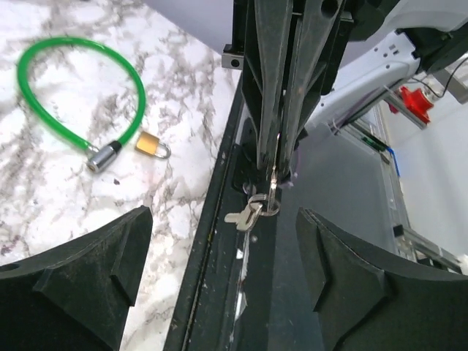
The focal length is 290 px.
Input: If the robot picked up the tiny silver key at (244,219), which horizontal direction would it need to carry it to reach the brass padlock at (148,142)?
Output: left
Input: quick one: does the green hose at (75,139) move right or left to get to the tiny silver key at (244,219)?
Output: right
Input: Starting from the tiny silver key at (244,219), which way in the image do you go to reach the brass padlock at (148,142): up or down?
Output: up
